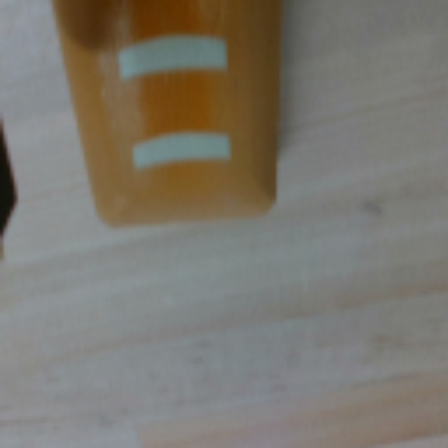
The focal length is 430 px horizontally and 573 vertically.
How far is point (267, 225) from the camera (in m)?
0.138
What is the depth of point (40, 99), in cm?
11.7
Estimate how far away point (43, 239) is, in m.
0.139
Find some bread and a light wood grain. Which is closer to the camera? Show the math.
Bread: pixel (166, 106), depth: about 9.0 cm
Light wood grain: pixel (264, 334), depth: about 16.2 cm
Depths: 9.0 < 16.2
Answer: bread
